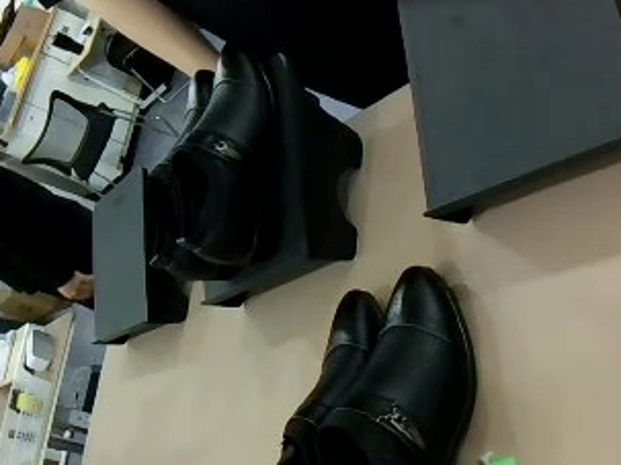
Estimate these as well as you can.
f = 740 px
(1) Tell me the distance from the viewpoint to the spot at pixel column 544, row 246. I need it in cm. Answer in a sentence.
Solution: The estimated depth of the spot at pixel column 544, row 246 from the camera is 57.9 centimetres.
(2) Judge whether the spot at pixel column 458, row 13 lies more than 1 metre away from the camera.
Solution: No
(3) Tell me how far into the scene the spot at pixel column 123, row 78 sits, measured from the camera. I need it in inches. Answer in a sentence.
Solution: The spot at pixel column 123, row 78 lies at roughly 174.4 inches from the camera.
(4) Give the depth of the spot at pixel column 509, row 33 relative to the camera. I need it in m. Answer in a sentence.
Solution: In camera coordinates, the spot at pixel column 509, row 33 has a depth of 0.557 metres.
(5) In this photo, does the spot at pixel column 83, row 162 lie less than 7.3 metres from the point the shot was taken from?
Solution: Yes
